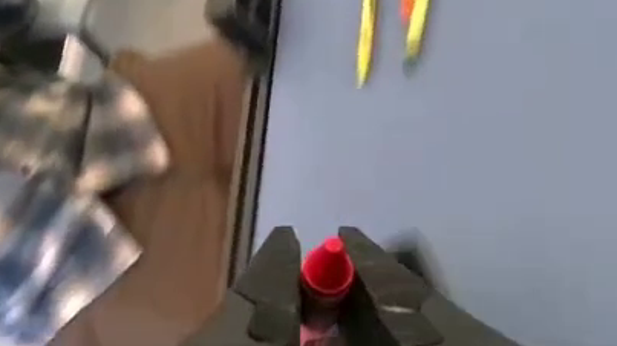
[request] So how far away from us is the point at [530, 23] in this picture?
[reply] 11.2 in.
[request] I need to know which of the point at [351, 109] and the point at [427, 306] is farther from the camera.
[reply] The point at [351, 109].
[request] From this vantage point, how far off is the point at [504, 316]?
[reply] 9.2 in.
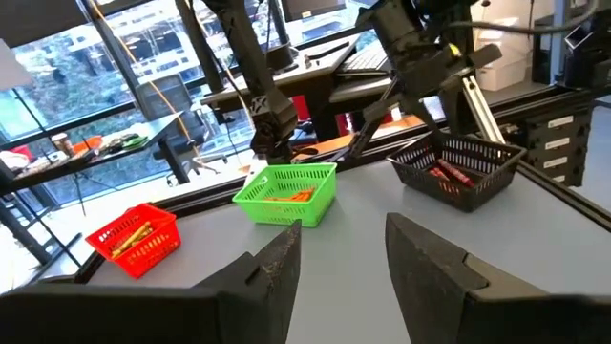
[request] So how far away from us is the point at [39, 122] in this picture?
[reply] 116.2 in.
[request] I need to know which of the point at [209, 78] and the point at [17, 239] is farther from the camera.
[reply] The point at [17, 239].
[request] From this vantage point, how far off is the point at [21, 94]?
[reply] 113.0 in.
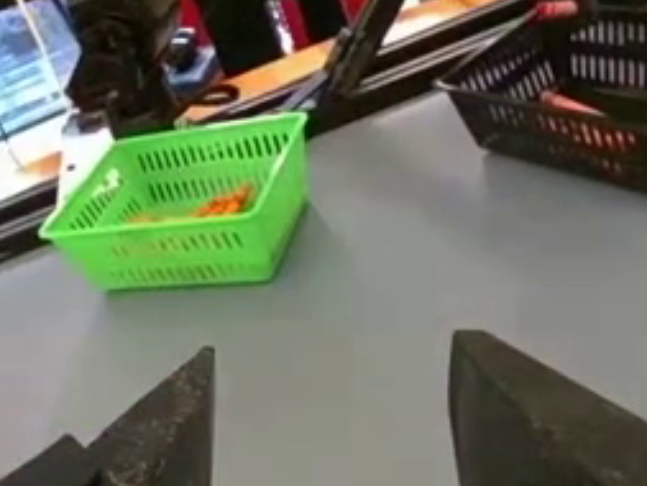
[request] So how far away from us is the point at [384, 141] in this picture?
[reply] 23.0 in.
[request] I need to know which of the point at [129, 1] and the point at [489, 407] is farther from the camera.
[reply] The point at [129, 1].
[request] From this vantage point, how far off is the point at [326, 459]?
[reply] 14.5 in.
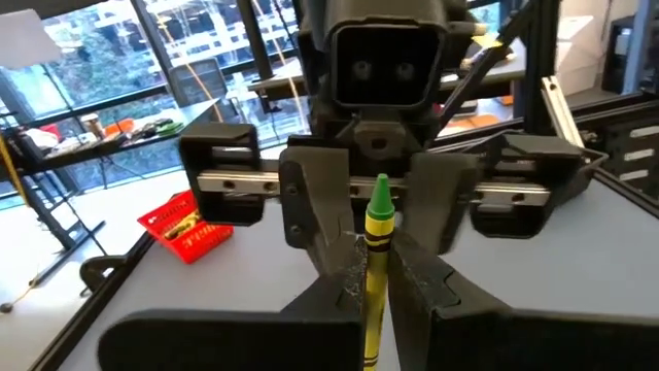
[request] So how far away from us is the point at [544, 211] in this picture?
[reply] 6.6 in.
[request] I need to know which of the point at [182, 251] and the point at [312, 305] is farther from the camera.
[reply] The point at [182, 251].
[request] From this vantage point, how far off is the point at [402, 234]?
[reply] 3.9 in.
